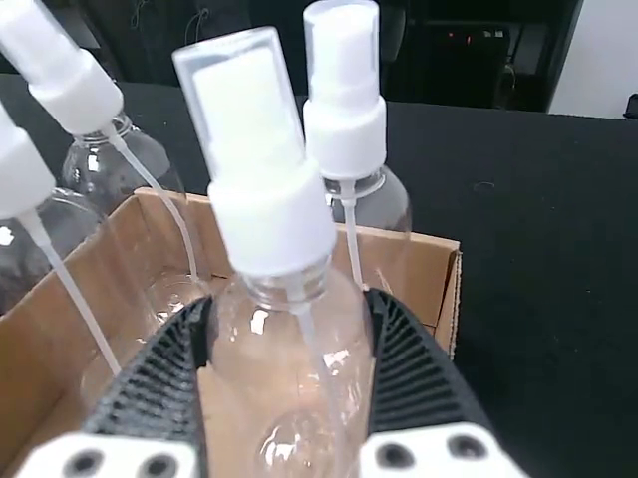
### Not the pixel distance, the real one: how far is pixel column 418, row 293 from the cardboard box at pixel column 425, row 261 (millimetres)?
18

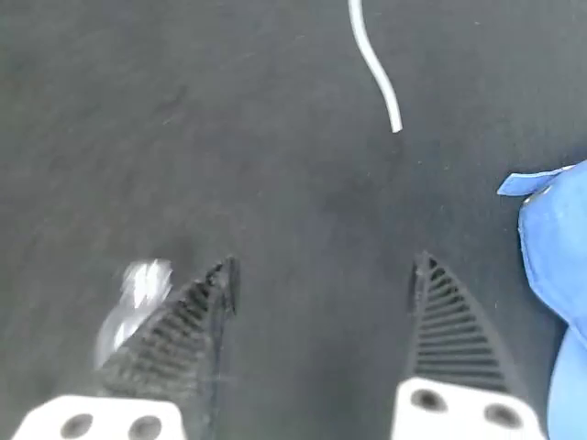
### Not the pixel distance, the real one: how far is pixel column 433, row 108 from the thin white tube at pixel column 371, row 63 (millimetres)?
51

